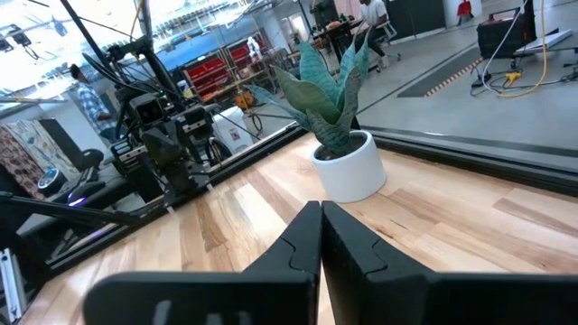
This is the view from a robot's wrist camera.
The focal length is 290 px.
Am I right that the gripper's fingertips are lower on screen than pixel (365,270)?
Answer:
No
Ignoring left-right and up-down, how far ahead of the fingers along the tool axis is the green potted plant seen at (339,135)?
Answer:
12.1 inches
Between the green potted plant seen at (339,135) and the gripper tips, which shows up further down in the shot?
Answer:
The gripper tips
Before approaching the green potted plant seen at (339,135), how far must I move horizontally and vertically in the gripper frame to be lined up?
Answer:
Right by 2.1 inches, down by 2.1 inches
